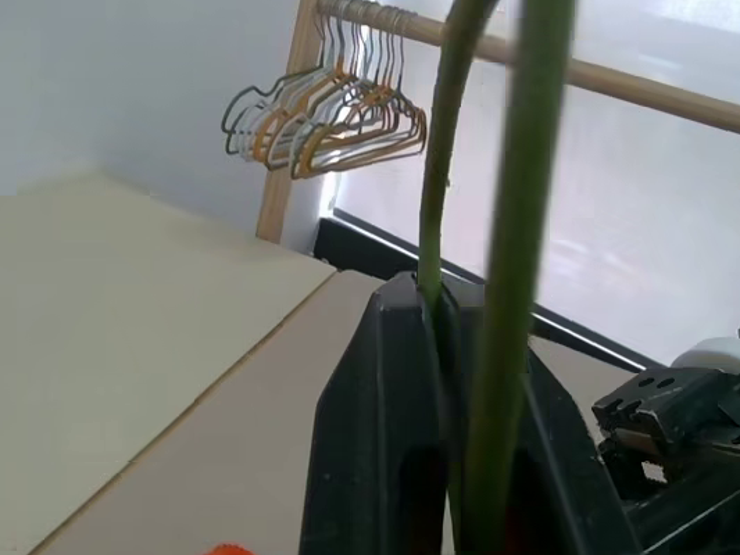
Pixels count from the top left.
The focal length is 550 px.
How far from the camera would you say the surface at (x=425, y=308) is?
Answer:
I'd say 3.1 inches.
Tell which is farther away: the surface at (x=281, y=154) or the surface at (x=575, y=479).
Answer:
The surface at (x=281, y=154) is farther.
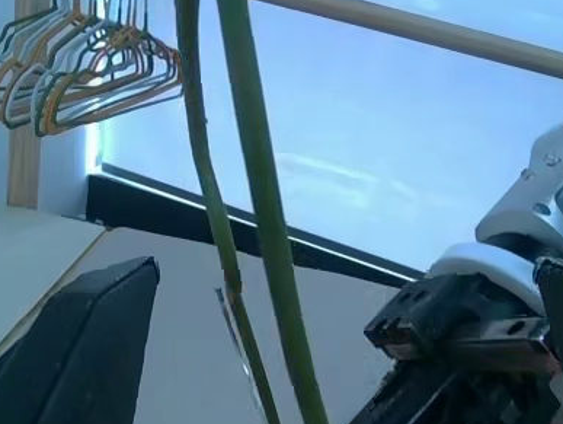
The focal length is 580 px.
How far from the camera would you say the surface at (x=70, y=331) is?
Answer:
I'd say 2.8 inches.
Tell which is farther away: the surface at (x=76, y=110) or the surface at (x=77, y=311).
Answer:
The surface at (x=76, y=110) is farther.
